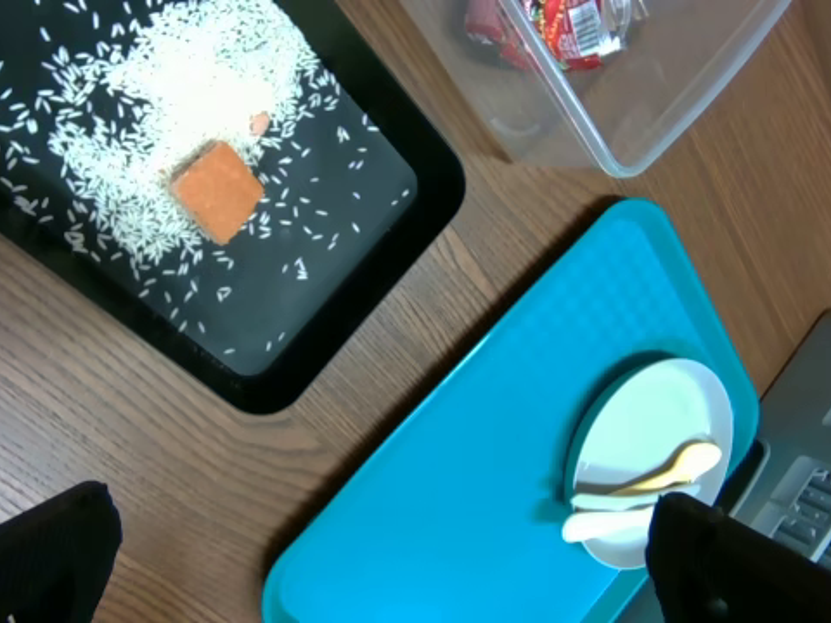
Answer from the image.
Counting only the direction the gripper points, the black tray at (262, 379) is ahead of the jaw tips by 21.3 centimeters.
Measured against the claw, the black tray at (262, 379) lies left.
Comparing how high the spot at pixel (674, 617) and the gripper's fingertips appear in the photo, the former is lower.
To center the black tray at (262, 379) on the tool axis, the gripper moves 7.3 centimeters left and 11.2 centimeters down.
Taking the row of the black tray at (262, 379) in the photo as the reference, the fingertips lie below it.
